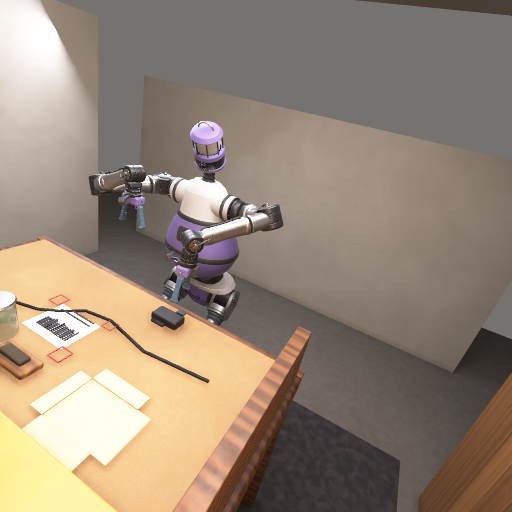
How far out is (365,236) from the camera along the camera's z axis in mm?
2542

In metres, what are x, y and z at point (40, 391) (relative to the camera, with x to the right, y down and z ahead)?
(-0.599, 0.377, 0.885)

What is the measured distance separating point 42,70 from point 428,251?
296.6 cm

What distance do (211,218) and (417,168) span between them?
61.82 inches

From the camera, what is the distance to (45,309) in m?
1.163

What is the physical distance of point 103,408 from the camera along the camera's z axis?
875 millimetres

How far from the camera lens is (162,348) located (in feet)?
3.687

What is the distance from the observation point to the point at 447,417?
2.118 m

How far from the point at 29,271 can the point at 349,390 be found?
1.972 m

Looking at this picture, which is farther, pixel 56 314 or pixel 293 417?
pixel 293 417

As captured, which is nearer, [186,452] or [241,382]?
[186,452]

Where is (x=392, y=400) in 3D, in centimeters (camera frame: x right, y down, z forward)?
(92.2, 97.6, 215.1)

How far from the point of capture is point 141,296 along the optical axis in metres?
1.366

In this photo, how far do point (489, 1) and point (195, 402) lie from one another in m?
2.507

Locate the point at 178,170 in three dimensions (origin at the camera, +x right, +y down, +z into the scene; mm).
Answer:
(-769, -848, 3159)

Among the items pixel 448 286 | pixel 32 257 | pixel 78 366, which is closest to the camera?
pixel 78 366

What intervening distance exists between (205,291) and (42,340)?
36.79 inches

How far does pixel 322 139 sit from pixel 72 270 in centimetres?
195.1

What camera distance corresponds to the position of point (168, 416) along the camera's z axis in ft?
2.948

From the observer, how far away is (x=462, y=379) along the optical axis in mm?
2506

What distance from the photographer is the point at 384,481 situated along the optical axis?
1.632 m

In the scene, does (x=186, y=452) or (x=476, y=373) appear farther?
(x=476, y=373)

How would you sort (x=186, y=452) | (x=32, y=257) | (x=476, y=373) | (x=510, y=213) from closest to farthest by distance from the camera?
(x=186, y=452)
(x=32, y=257)
(x=510, y=213)
(x=476, y=373)
